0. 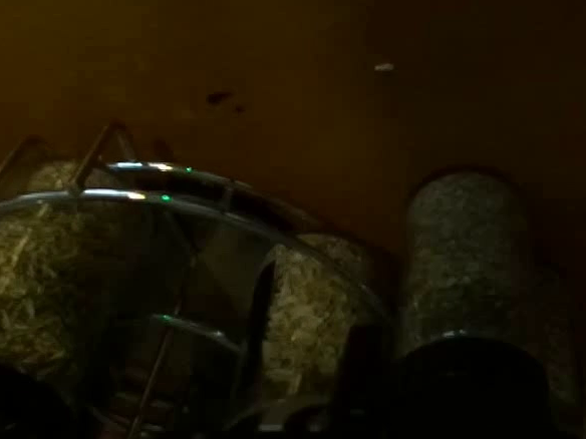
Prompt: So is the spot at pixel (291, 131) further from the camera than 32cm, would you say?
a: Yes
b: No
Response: b

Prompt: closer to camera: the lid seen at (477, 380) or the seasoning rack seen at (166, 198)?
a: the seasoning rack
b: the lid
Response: b

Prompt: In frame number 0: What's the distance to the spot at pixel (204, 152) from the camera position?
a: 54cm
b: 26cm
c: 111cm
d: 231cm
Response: b

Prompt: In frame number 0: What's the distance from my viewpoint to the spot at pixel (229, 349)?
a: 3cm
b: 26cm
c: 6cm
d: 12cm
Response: b

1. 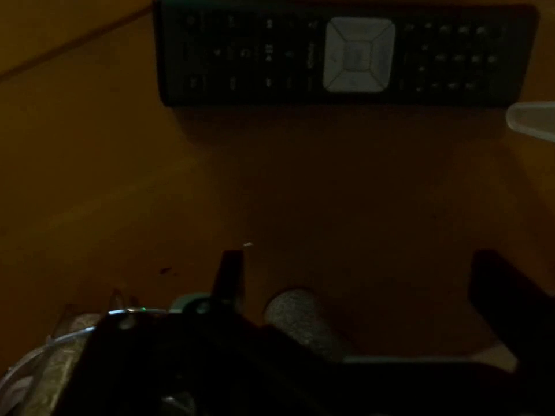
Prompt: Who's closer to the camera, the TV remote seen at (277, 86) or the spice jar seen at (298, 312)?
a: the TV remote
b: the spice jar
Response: a

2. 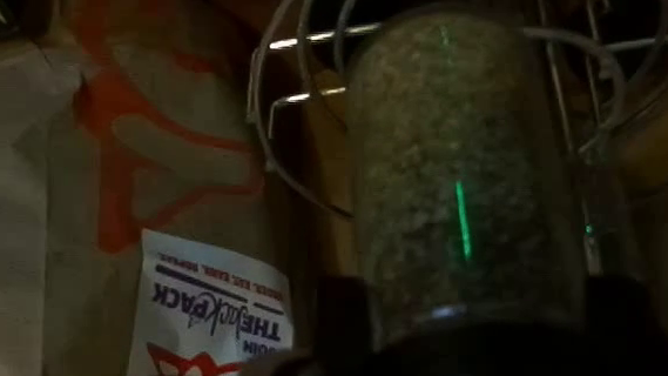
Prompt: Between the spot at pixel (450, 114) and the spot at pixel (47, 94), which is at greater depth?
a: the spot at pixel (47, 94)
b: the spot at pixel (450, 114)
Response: a

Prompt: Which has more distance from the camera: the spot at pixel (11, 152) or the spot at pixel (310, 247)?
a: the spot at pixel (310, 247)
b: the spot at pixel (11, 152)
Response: a

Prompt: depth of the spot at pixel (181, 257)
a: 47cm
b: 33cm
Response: b

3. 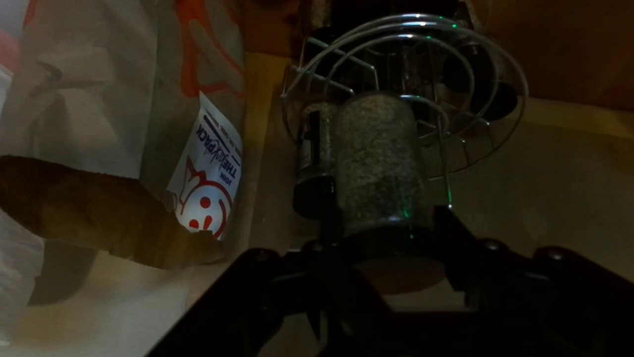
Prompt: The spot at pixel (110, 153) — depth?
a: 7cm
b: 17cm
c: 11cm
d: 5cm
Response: b

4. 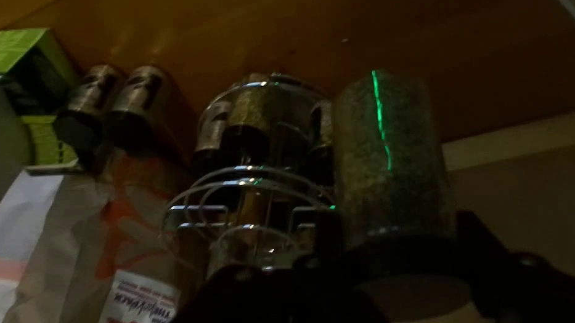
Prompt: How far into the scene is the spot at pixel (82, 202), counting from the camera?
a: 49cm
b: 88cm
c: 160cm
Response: a

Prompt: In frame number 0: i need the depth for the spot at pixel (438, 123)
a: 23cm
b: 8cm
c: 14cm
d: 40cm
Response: a

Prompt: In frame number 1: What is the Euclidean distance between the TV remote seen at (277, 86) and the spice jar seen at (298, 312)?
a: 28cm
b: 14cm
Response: b

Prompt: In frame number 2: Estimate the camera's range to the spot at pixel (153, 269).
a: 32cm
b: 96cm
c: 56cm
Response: a

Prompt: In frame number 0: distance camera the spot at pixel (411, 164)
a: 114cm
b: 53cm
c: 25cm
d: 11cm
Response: c

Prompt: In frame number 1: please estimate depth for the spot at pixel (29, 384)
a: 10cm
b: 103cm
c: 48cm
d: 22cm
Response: d

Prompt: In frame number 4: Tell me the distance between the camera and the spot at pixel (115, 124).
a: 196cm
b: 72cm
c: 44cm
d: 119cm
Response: c

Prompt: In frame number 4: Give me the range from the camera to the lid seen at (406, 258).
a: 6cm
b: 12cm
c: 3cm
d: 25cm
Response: b

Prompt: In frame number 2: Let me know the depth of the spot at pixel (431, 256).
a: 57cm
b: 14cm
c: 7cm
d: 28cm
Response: b

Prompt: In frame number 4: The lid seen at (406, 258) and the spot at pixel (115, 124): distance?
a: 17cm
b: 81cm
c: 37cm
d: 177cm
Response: c

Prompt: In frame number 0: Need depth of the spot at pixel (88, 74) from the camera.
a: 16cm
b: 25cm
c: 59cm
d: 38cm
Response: b

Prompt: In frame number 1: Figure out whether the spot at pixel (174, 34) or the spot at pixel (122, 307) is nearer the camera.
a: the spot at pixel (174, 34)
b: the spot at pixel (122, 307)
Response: a

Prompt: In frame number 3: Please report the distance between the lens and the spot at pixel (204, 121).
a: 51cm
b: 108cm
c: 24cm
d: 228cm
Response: c

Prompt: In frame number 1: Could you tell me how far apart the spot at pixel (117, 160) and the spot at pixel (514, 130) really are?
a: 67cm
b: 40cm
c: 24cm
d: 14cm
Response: c

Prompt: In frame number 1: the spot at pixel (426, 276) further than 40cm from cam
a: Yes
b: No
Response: b

